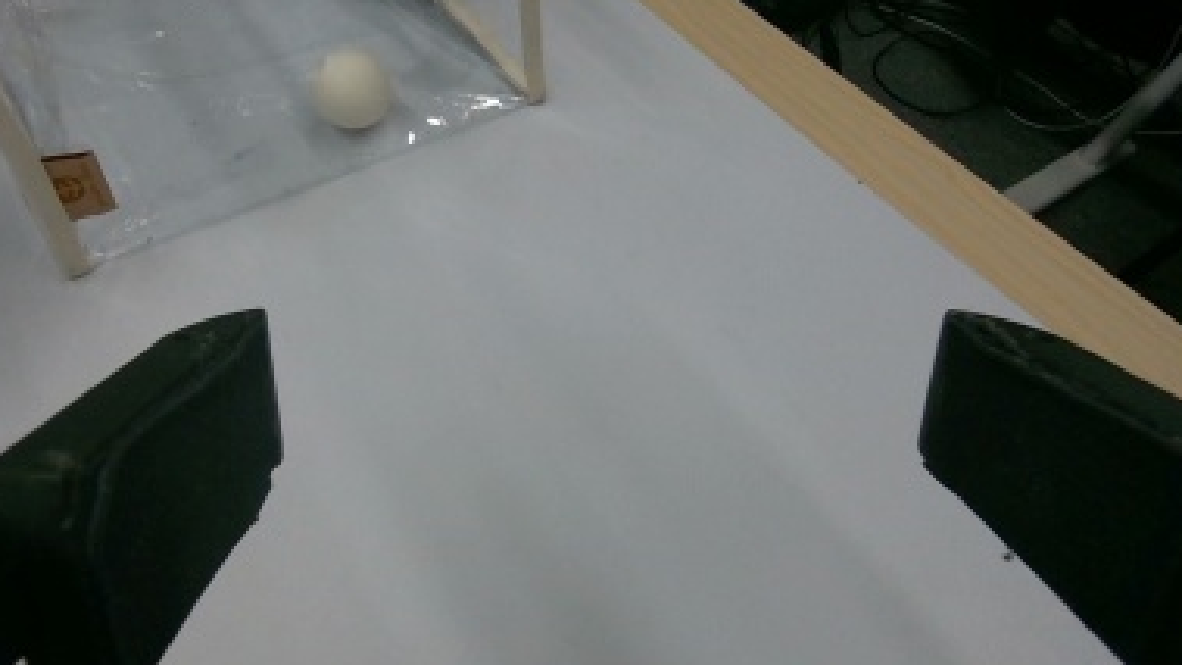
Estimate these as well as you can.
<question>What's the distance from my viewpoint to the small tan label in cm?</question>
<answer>About 26 centimetres from the camera.</answer>
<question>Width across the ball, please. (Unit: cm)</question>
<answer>roughly 4 centimetres</answer>
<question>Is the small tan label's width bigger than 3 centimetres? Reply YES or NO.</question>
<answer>NO.</answer>
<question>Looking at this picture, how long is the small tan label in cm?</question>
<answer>It comes to about 3 centimetres.</answer>
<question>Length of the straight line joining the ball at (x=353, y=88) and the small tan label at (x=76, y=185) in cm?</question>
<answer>Estimated: 13 centimetres.</answer>
